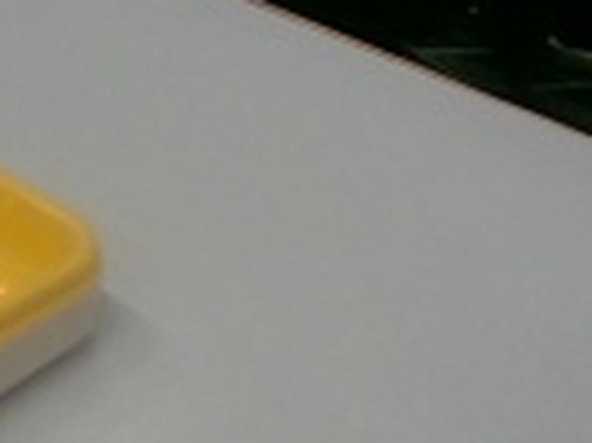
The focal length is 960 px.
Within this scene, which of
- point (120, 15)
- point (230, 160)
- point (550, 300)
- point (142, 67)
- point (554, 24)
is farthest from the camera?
point (554, 24)

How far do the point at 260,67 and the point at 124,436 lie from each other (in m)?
0.255

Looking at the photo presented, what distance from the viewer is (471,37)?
1917 mm

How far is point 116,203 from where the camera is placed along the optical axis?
0.356m

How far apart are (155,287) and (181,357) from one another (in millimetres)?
36

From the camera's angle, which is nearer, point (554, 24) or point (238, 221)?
point (238, 221)

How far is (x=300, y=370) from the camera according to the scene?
297 mm

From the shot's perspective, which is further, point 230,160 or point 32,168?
point 230,160

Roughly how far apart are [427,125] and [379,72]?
5.3cm

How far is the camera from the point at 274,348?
0.302 m

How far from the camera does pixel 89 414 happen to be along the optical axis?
0.263 m

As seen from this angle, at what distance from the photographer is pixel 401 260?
1.175ft

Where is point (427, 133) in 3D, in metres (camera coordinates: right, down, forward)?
(0.057, -0.038, 0.447)

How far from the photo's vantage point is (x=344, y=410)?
28.5cm

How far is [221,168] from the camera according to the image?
390 mm

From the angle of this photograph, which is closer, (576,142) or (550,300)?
(550,300)

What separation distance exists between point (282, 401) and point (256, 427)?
0.015 metres

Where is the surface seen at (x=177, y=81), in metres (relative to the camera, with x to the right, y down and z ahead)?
(-0.056, -0.064, 0.448)

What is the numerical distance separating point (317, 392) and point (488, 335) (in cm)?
7.1

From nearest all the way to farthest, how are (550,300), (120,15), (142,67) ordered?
1. (550,300)
2. (142,67)
3. (120,15)

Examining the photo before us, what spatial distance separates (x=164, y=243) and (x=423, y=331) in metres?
0.095

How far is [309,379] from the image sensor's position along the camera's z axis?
29.3 centimetres

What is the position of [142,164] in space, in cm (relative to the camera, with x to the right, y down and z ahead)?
(-6.2, -2.2, 38.1)
